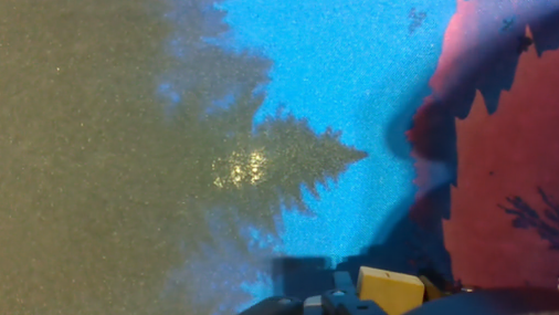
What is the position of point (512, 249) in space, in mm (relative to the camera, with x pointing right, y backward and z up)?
(104, -220, -41)

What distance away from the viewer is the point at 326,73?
223 millimetres

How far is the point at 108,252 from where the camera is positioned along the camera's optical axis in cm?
23.1

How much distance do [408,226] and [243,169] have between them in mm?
79

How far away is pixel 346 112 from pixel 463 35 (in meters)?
0.061

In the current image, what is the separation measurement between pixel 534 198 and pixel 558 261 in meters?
0.030

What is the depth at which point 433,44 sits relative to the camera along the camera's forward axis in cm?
21.9

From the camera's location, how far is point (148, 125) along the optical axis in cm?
22.9

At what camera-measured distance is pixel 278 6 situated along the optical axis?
8.81 inches

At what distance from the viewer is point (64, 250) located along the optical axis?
0.762 feet

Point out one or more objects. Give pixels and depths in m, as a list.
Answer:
- wooden block (389, 290): 0.187 m

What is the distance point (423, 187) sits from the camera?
0.222 m

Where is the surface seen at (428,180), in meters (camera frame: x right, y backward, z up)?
(0.067, -0.222, -0.010)

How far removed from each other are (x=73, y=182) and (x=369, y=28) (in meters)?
0.150

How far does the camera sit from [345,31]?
222 millimetres
